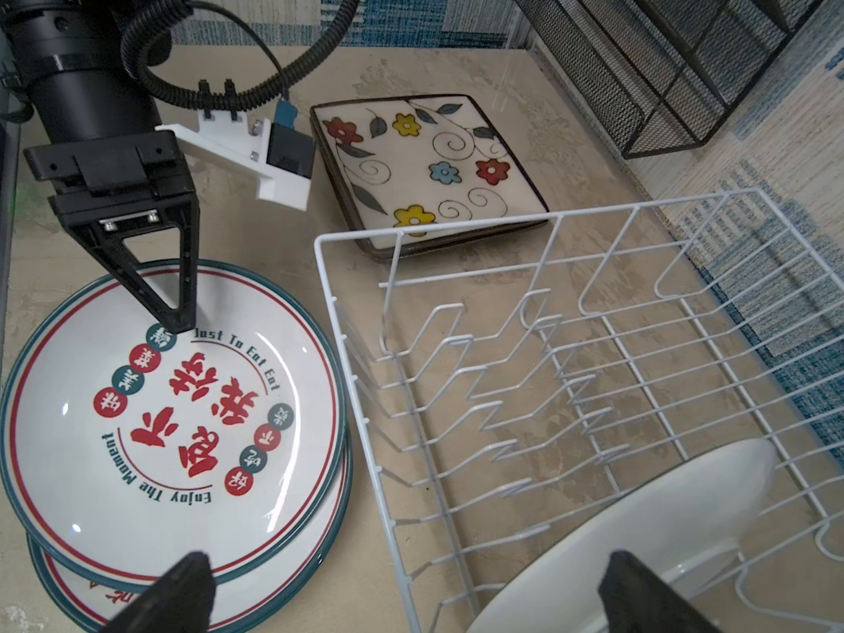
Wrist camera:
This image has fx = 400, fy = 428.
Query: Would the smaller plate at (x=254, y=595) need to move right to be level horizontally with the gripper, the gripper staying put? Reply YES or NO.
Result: YES
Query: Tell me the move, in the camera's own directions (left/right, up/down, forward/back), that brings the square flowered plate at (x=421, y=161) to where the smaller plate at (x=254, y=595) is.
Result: Left 109mm, down 342mm and back 205mm
